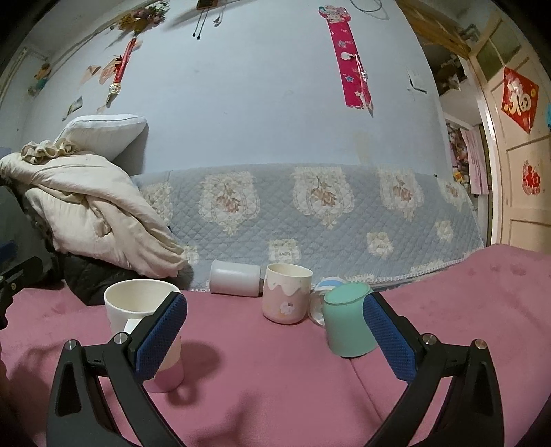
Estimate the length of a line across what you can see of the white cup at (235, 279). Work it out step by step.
Real span ≈ 7.3 cm
Edges: (234, 295), (238, 263)
Apparent span = √((238 − 234)² + (295 − 263)²) = 32 px
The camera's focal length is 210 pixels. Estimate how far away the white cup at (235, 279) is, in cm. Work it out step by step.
Distance from the camera = focal length × real span ÷ apparent span = 210 × 7.3 ÷ 32 = 47.9 cm
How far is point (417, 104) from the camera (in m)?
0.681
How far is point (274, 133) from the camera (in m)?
0.712
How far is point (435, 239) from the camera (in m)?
0.577
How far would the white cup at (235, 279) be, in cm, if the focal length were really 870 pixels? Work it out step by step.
Distance from the camera = focal length × real span ÷ apparent span = 870 × 7.3 ÷ 32 = 198.5 cm
